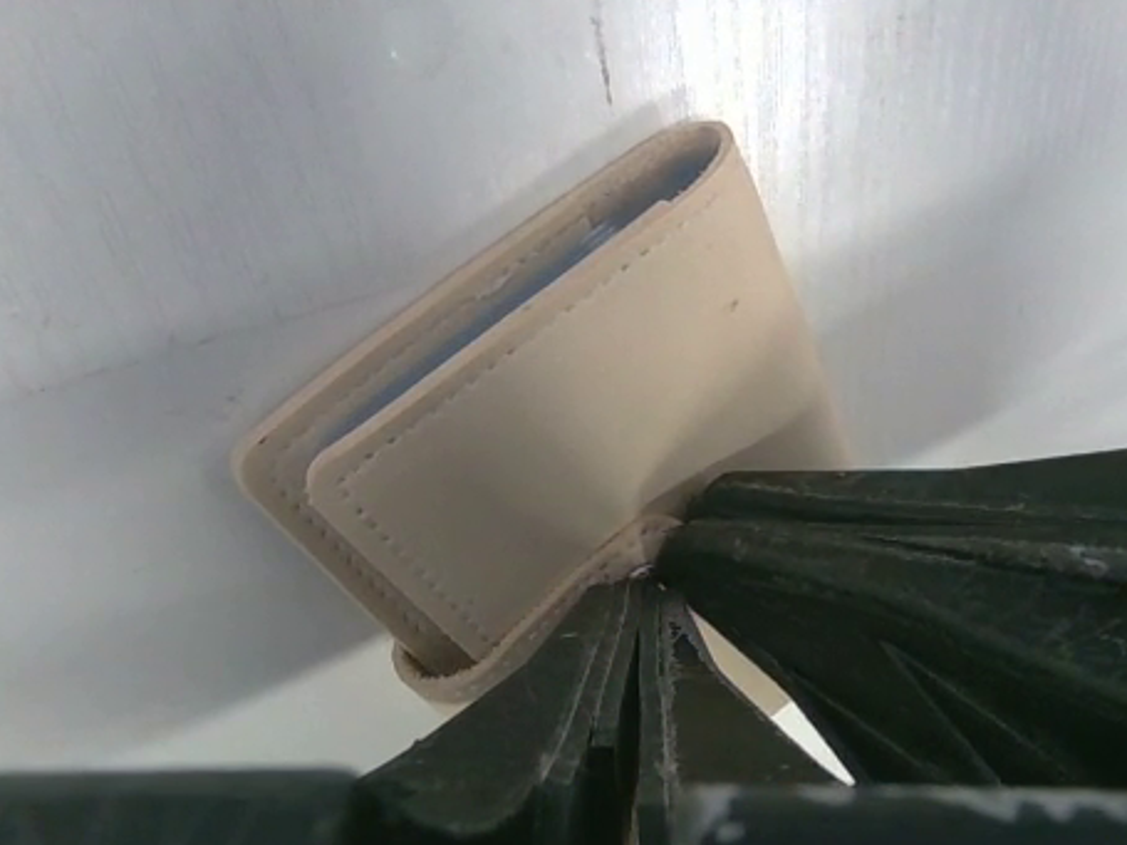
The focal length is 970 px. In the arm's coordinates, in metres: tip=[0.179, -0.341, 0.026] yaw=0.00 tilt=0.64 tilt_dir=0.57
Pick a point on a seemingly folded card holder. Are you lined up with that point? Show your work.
Seemingly folded card holder: at (583, 410)
Spot straight below the gripper: (581, 536)
Gap right in the image: about -0.006 m
Gap up in the image: about 0.033 m
Image right, in the arm's axes = (cos(yaw), sin(yaw)) = (cos(0.00), sin(0.00)) = (1.000, 0.000)
Image up, in the arm's axes = (-sin(yaw), cos(yaw)) = (0.000, 1.000)
Move = gap right * image right + gap up * image up = -0.006 * (1.000, 0.000) + 0.033 * (0.000, 1.000) = (-0.006, 0.033) m
Target = tip + move = (0.179, -0.341) + (-0.006, 0.033) = (0.173, -0.308) m
Length of the move = sqrt((-0.006)^2 + 0.033^2) = 0.034 m
Lined up (within 0.02 m)? 0.034 >= 0.02, so no
